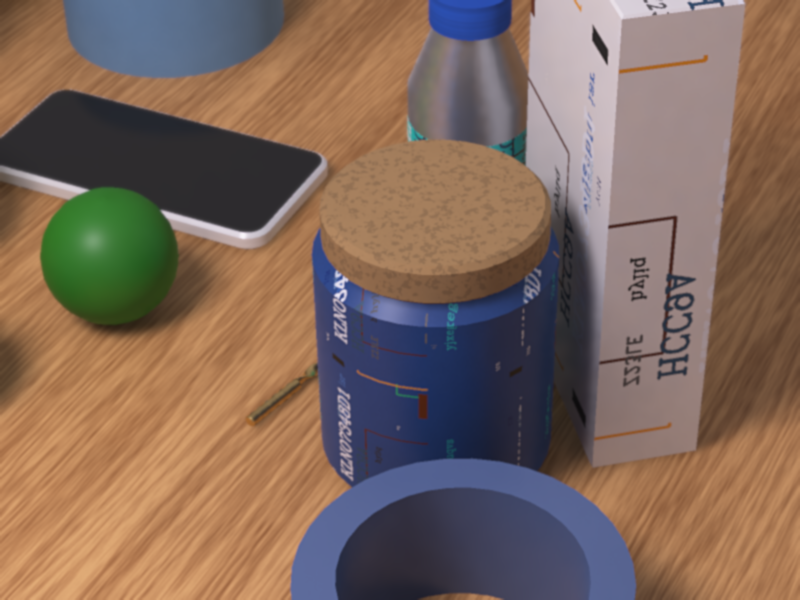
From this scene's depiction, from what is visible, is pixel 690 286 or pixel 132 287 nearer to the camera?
pixel 690 286

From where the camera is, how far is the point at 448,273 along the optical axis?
0.582 metres

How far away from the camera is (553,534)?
583 millimetres

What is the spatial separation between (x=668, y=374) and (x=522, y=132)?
11.1 cm

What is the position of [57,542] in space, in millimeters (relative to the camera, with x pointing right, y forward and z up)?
(-117, 640, -83)

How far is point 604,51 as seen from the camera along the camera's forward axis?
57.5cm

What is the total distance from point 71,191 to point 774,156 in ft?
0.994

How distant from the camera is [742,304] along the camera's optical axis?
737 millimetres

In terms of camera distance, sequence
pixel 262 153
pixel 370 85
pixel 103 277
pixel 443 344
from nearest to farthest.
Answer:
pixel 443 344
pixel 103 277
pixel 262 153
pixel 370 85

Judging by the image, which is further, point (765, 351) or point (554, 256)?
point (765, 351)

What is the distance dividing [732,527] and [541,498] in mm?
91

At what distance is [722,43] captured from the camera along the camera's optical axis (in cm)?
56.6

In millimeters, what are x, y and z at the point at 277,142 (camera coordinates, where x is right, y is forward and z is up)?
(-53, 818, 69)

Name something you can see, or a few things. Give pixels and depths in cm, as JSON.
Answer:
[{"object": "ball", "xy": [109, 256], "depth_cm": 69.7}]

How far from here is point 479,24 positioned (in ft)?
2.176

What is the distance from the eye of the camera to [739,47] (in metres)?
0.568

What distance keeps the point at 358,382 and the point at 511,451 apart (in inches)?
2.34

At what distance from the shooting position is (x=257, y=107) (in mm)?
856
